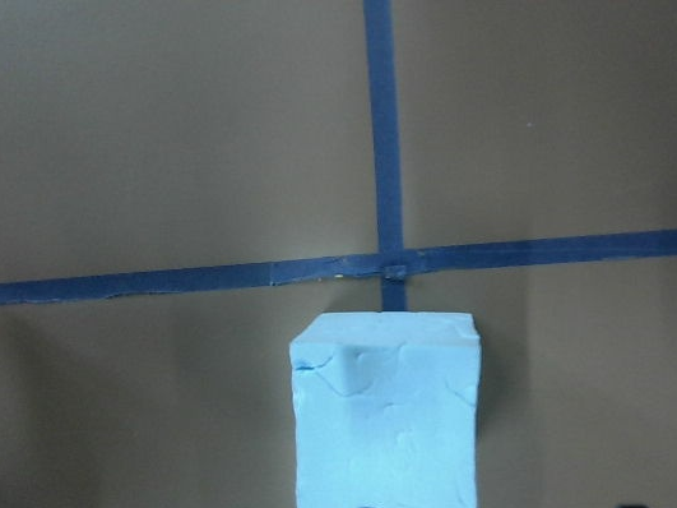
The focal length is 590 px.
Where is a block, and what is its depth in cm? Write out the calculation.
Pixel: (385, 382)
Opposite edges: (296, 419), (474, 419)
Apparent size = 474 - 296 = 178 px
Physical size ≈ 5.6 cm
Depth = focal length * physical size / apparent size = 590 * 5.6 / 178 = 18.6 cm
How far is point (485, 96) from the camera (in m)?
0.222
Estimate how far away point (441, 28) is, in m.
0.219
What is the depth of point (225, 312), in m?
0.246
